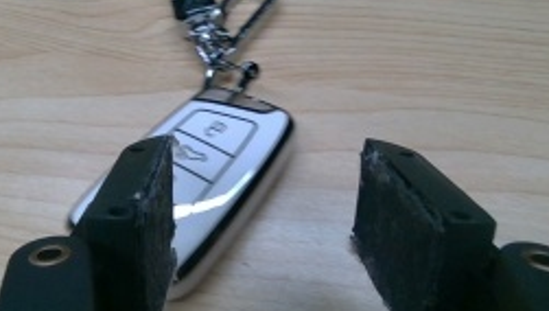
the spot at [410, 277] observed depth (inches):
3
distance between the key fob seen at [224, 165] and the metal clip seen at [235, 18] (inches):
3
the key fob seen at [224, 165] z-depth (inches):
5
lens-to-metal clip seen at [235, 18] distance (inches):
7
